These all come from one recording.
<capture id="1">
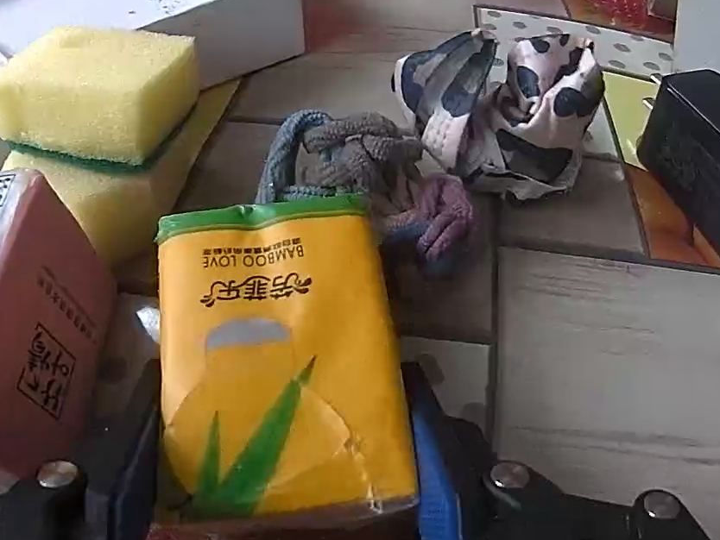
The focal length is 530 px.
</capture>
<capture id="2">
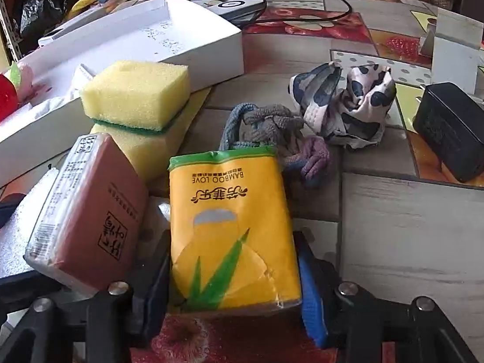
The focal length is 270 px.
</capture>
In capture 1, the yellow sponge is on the left.
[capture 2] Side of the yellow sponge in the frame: left.
